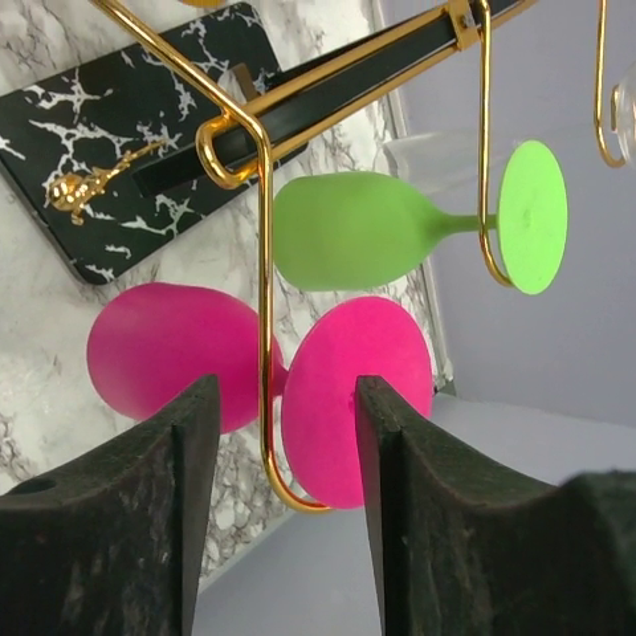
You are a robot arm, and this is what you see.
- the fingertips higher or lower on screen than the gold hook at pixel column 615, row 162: lower
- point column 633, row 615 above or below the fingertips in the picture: below
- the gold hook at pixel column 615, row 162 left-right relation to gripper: right
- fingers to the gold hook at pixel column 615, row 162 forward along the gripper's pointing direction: 20.6 centimeters
